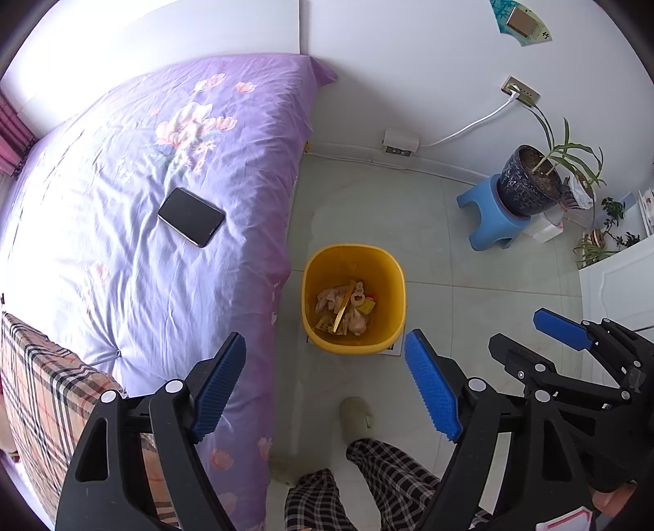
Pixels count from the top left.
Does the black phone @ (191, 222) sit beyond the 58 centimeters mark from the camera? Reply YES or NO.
NO.

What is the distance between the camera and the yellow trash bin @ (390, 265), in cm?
~53.6 centimeters.

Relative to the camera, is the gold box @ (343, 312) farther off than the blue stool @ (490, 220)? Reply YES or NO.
NO.

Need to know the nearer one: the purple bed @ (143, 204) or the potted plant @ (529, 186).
The purple bed.

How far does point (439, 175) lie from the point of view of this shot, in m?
~1.052 meters.

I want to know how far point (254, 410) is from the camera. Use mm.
~378 millimeters.

